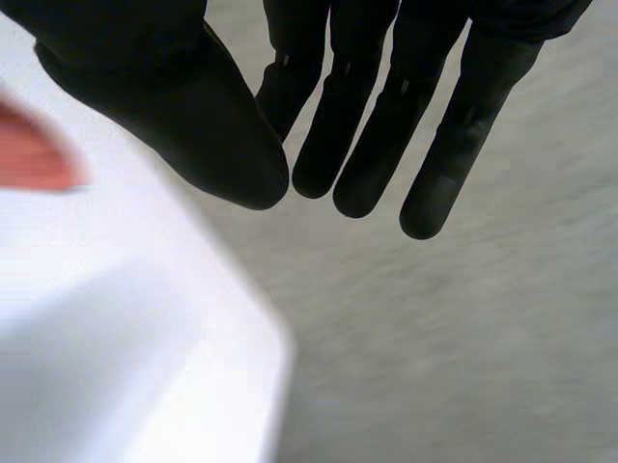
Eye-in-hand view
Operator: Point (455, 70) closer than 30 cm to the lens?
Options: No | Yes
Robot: No
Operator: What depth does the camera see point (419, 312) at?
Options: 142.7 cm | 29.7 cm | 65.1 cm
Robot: 65.1 cm
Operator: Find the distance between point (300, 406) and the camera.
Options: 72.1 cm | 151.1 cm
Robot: 72.1 cm
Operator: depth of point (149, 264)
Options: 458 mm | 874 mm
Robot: 458 mm
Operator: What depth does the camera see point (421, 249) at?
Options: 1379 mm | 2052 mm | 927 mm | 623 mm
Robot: 623 mm
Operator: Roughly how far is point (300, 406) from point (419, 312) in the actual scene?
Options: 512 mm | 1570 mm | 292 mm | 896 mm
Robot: 292 mm
